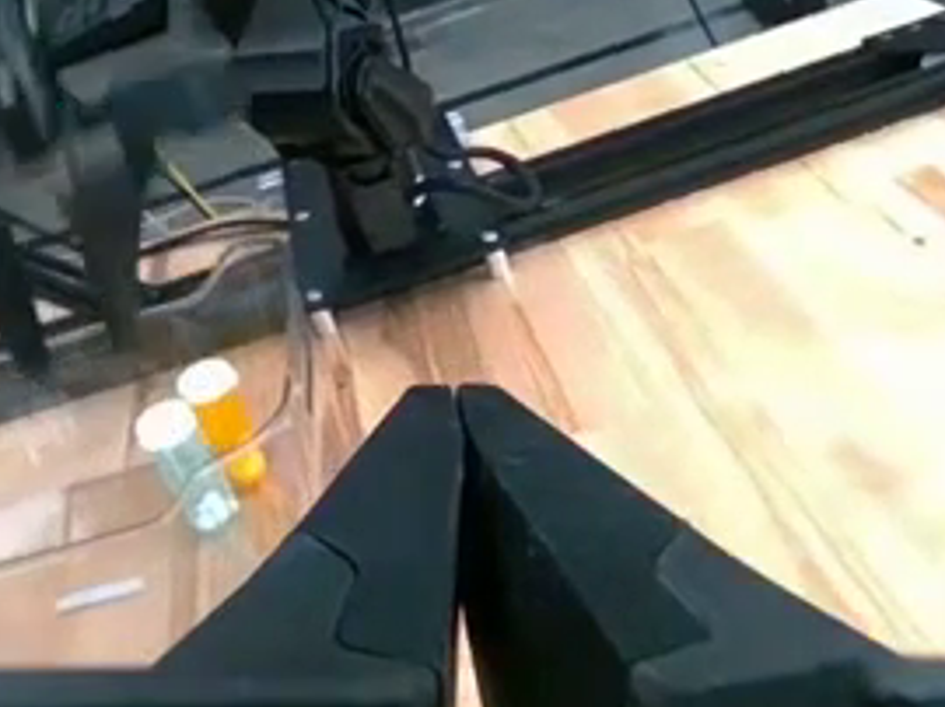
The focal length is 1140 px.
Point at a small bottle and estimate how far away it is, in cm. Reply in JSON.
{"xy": [169, 432], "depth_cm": 52.2}
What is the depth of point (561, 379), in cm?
56.3
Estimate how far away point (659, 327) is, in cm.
57.4
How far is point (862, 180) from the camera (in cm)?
63.3
